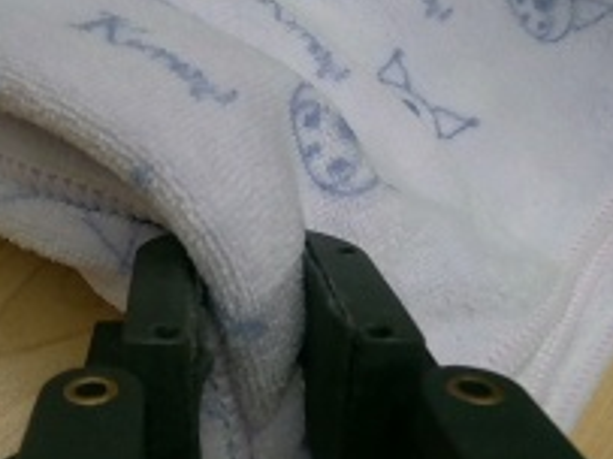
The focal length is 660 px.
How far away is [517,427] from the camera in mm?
70

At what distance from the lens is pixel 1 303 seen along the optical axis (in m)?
0.13

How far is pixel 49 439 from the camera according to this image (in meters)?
0.06

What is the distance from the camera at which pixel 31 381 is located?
12.2 cm

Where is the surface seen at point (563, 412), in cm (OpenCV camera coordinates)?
(5.7, 4.2, 16.2)

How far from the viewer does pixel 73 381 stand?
67 millimetres

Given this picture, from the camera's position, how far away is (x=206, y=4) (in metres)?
0.14

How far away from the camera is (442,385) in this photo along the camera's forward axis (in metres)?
0.07

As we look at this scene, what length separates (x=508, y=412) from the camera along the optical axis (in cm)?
7.2

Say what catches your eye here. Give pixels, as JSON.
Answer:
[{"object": "towel", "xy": [381, 83]}]
